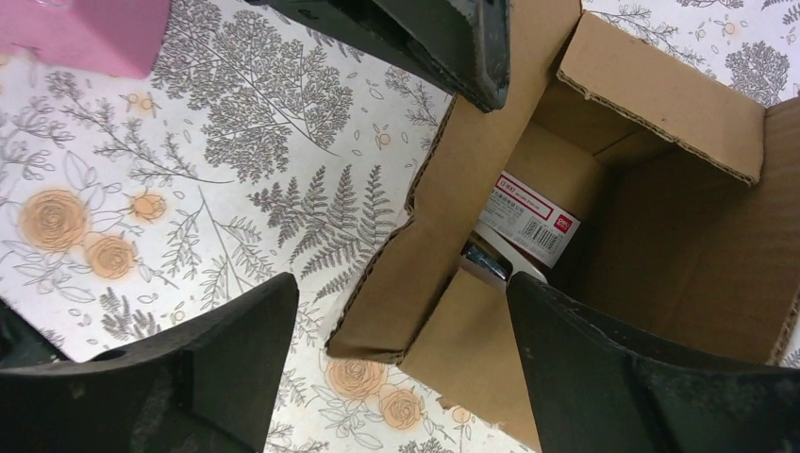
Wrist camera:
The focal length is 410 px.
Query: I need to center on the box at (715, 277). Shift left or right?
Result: Right
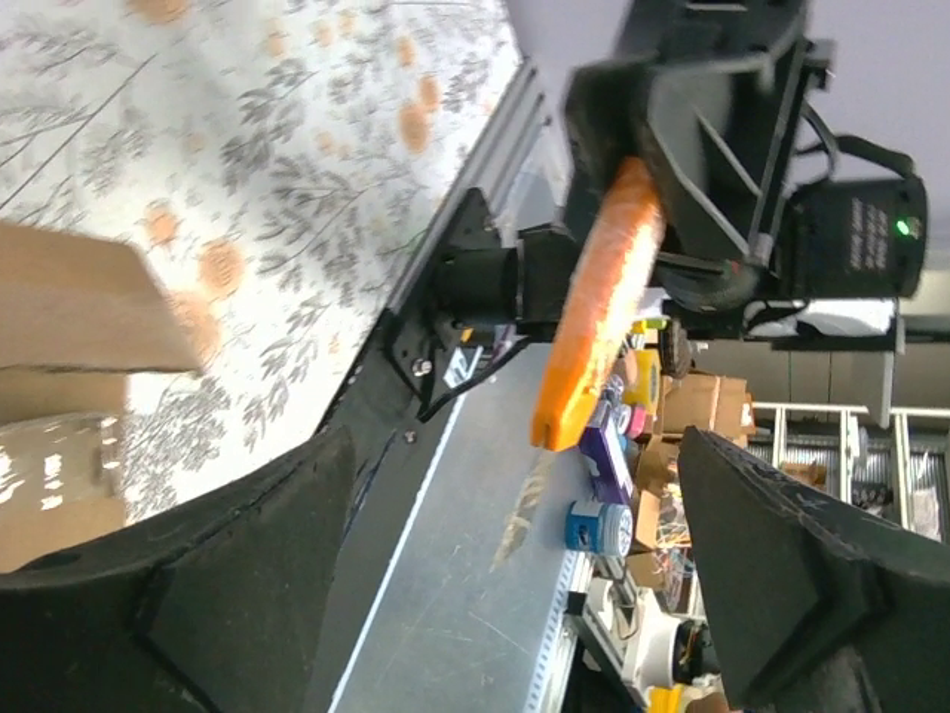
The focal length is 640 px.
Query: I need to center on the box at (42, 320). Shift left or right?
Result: Left
